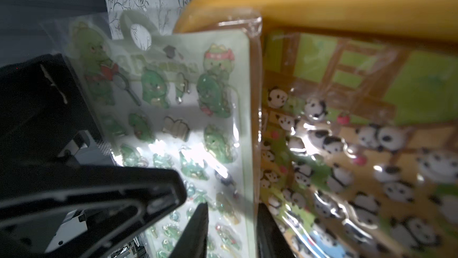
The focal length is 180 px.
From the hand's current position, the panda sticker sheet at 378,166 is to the right.
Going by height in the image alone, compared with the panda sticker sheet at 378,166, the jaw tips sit lower.
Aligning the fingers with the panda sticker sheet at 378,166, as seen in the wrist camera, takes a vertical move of 4.3 centimeters up.
